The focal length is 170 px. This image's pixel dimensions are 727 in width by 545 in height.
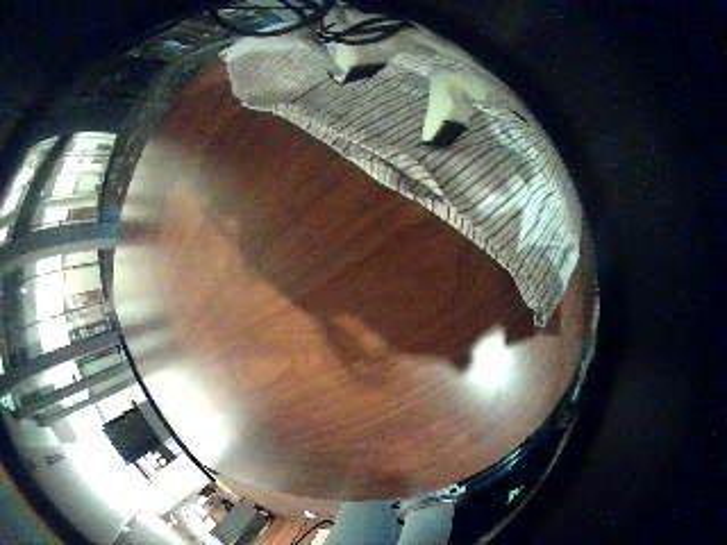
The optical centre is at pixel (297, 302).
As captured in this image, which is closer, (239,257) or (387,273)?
(387,273)

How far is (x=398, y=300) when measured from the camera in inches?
2.60

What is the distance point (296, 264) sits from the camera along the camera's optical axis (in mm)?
84

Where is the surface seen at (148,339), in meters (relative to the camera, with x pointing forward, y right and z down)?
(0.219, -0.240, 0.061)

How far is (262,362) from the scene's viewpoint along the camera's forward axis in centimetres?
10.7

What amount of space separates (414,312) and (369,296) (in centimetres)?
2.1

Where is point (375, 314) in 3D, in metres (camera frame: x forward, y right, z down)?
(0.071, 0.036, 0.005)

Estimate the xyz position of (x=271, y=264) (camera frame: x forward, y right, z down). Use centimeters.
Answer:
(9.0, -1.3, -2.0)

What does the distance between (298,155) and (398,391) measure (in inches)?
5.20

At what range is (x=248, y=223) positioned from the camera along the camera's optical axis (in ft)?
0.299

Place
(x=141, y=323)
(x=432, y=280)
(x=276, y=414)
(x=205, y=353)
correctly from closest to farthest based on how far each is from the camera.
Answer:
(x=432, y=280) → (x=276, y=414) → (x=205, y=353) → (x=141, y=323)

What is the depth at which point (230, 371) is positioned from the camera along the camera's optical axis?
0.126 metres

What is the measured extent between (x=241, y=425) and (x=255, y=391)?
0.065 m

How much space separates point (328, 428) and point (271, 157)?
17.0cm

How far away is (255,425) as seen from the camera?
0.130m

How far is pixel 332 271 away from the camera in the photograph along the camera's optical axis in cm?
7.6

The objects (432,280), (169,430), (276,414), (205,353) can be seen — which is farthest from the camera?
(169,430)

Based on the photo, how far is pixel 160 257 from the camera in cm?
14.8

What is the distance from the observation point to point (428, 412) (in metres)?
0.066

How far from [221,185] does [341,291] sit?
105mm

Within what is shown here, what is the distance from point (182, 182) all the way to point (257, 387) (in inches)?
7.30

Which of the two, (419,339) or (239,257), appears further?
(239,257)

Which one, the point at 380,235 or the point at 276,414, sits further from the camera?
the point at 276,414
